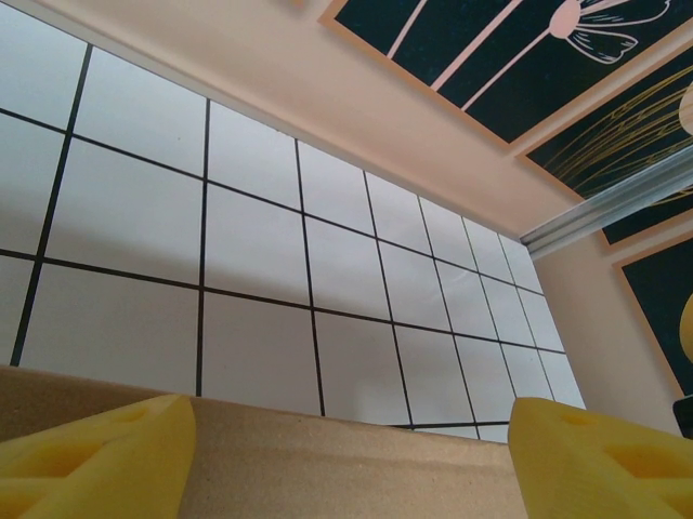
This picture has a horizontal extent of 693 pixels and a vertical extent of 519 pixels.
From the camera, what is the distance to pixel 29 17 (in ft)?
1.04

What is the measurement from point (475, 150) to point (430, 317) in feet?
0.82

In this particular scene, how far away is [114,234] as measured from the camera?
0.29 m

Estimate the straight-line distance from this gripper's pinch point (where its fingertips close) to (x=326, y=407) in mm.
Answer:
256

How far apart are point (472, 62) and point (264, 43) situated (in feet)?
0.72

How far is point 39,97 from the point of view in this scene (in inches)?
11.57

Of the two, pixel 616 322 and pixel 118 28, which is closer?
pixel 118 28

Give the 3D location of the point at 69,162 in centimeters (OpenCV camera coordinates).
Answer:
(-18.6, -6.7, 28.8)

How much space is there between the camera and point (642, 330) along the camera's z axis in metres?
0.66

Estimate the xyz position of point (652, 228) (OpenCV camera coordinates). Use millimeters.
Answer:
(497, -54, 684)

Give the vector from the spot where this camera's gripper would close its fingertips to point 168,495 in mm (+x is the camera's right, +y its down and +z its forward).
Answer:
(-36, 12, -11)

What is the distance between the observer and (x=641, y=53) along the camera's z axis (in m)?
0.48

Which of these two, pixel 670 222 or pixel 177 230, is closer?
pixel 177 230

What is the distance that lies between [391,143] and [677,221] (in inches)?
19.00

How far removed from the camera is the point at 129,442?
7.0 centimetres

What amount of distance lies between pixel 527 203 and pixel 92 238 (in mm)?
648

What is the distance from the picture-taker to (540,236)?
794 millimetres

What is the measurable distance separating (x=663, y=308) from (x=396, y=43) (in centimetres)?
57.0

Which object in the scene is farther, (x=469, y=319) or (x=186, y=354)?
(x=469, y=319)

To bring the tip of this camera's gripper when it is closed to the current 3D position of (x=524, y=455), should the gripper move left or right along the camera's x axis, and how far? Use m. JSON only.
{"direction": "right", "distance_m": 0.036}

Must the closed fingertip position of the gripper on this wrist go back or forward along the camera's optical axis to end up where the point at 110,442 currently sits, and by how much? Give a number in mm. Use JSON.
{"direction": "back", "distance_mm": 23}

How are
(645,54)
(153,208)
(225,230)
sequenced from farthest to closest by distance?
(645,54), (225,230), (153,208)

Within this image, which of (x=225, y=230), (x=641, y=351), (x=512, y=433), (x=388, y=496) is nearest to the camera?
(x=512, y=433)

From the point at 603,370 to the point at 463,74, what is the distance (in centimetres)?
52.4

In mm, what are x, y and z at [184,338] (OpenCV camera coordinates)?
(-107, 52, 287)

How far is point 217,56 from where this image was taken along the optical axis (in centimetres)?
40.5

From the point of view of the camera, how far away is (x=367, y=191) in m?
0.51
